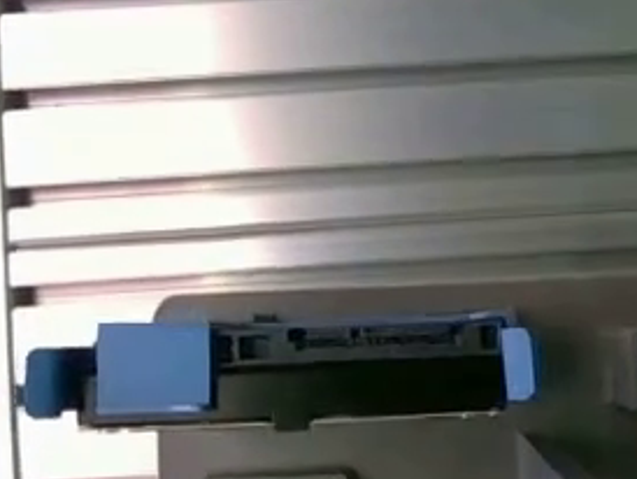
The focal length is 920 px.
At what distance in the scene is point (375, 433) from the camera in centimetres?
35.7

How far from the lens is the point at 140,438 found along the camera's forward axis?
1.239 ft

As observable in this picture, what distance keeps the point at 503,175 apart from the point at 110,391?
0.20 metres

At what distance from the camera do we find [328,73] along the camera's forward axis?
15.06 inches

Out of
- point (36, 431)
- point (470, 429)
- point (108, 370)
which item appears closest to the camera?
point (108, 370)

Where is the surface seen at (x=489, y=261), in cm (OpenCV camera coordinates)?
(6.9, 0.9, 36.6)

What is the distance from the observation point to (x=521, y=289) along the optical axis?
1.176 feet

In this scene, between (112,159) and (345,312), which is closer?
(345,312)

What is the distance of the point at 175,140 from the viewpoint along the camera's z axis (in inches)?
15.28

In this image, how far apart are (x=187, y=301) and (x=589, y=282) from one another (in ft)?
0.52

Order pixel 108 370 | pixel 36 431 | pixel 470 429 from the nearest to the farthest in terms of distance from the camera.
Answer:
pixel 108 370 → pixel 470 429 → pixel 36 431

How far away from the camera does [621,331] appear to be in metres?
0.32

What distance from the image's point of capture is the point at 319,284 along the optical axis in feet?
1.23

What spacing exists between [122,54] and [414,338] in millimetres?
228

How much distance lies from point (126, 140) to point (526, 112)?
0.532 ft

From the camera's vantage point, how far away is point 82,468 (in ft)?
1.25

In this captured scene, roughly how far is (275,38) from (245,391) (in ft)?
0.67

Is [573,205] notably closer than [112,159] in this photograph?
Yes

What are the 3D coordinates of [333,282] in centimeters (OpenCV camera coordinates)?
(0.7, 1.8, 37.4)

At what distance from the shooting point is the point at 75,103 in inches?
15.64

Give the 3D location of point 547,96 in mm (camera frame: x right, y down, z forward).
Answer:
(93, -58, 369)

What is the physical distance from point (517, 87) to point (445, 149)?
39 mm

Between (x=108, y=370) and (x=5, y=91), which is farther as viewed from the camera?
(x=5, y=91)
